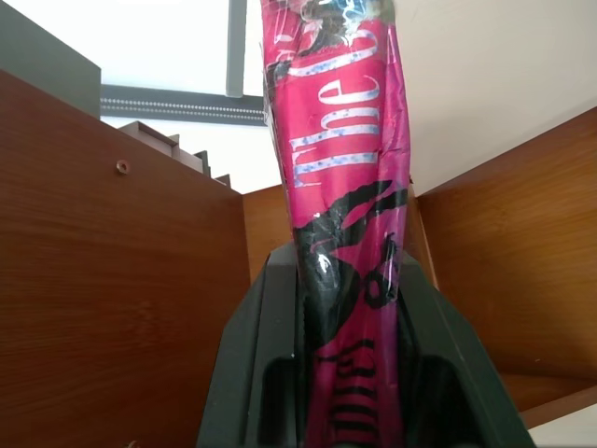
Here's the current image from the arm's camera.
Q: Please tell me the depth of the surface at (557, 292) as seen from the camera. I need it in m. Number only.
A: 0.243
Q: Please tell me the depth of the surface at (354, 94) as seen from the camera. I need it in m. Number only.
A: 0.065
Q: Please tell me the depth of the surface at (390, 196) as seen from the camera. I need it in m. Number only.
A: 0.065
